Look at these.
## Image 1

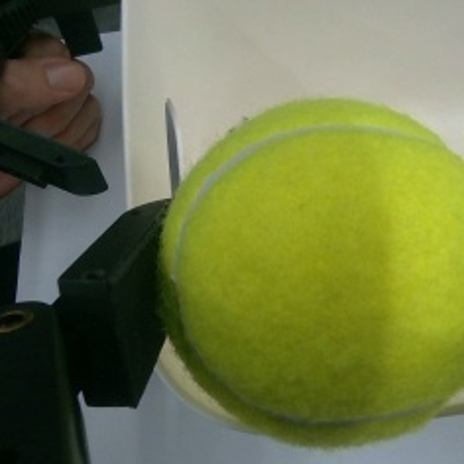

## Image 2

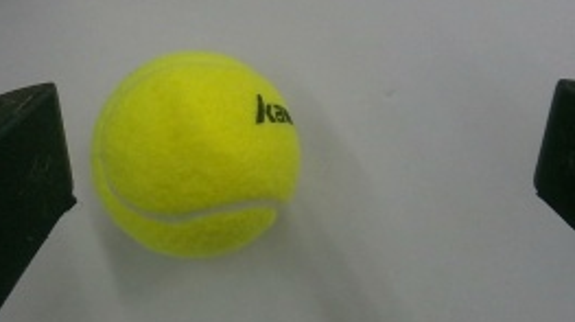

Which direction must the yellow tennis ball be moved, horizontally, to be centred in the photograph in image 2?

right

